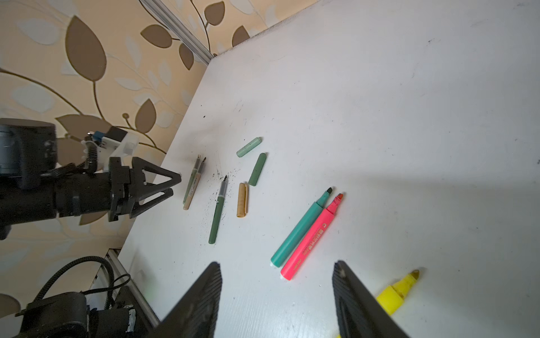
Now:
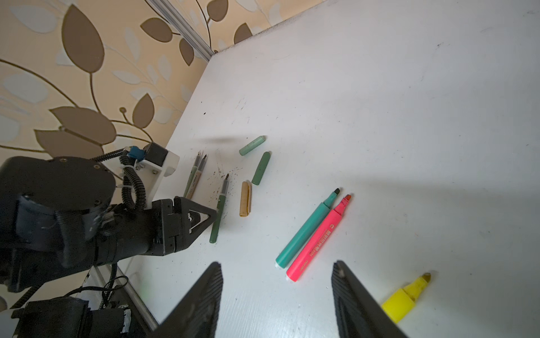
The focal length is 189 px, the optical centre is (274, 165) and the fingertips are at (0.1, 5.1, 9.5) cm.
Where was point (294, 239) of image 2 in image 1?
[288, 239]
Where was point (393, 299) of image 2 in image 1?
[382, 296]
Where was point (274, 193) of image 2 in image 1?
[269, 193]
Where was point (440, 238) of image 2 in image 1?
[429, 235]
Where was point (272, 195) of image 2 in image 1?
[268, 195]
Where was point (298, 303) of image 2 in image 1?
[292, 301]
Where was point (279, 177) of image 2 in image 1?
[274, 177]
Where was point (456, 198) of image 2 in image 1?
[445, 195]
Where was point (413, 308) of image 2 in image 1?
[402, 305]
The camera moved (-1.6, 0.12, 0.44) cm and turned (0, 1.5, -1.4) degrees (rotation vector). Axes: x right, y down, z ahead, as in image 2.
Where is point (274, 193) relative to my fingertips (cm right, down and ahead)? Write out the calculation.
In image 1: (269, 193)
Lens distortion: small, but non-square pixels can throw off triangulation
Estimated depth ~ 30.5 cm
Right of the camera ~ 0.0 cm
Down from the camera ~ 4.2 cm
From the fingertips = (right, down, depth) - fingertips = (0.0, 4.2, 30.5) - (0.1, 5.1, 9.5) = (-0.1, -0.9, 21.0) cm
Would closing now pinch that exact spot? no
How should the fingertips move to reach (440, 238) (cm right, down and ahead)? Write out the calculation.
In image 1: (429, 235)
Lens distortion: small
With the camera's turn undone = (429, 235) rotated by (0, -1.5, 1.4) degrees = (419, 237)
Shift in x = 419 - 440 = -21 px
Pixels from centre = 419 - 274 = 145 px
Depth = (focal length * move right - pixels from centre * move ahead) / shift = (189 * (-1.6) - 145 * 0.44) / (-21) = (-302.4 - 63.8) / (-21) = -366.2 / (-21) = 17.4 cm
Right of the camera ~ 15.3 cm
Down from the camera ~ 6.3 cm
From the fingertips = (right, down, depth) - fingertips = (15.3, 6.3, 17.4) - (0.1, 5.1, 9.5) = (15.2, 1.2, 7.9) cm
Would closing now pinch that exact spot? no
